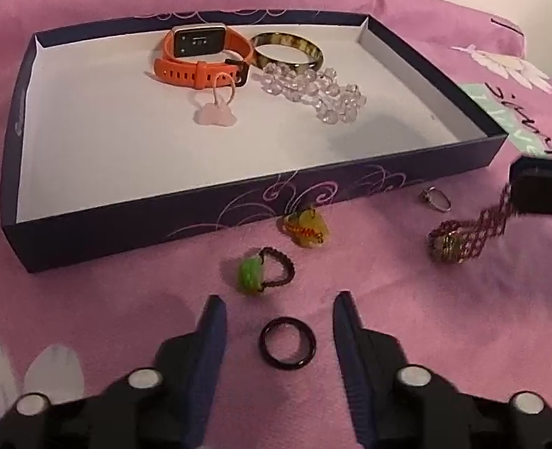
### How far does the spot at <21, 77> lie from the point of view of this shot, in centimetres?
I'd estimate 18.3 centimetres.

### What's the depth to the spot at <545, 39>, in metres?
The camera is 0.587 metres from the spot at <545, 39>.

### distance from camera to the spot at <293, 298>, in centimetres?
Close to 16.1 centimetres.

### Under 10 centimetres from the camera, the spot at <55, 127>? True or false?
false

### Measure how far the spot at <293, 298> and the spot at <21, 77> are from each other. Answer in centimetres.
Around 20.0 centimetres, point to point.

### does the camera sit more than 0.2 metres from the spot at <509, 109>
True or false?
true

